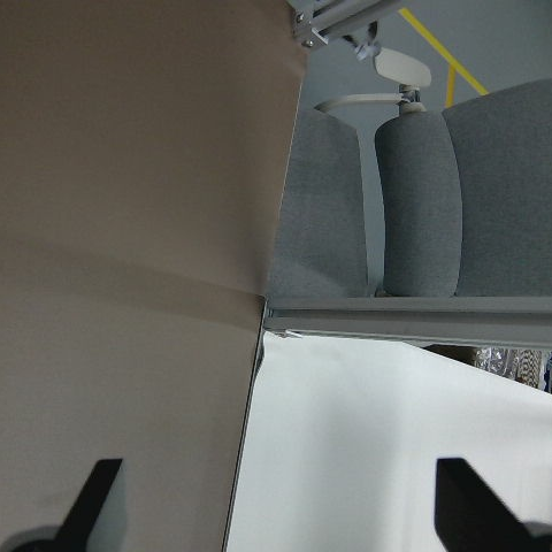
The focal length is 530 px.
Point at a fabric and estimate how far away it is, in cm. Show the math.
Pixel: (419, 177)
Edge pixels: (384, 207), (460, 202)
Size in pixels = sqrt((460 - 384)**2 + (207 - 202)**2) = 76 px
Physical size ~ 16.3 cm
Distance = focal length * physical size / size in pixels = 530 * 16.3 / 76 = 113.7 cm
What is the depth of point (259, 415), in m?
0.528
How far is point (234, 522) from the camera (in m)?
0.502
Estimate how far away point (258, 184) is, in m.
0.517
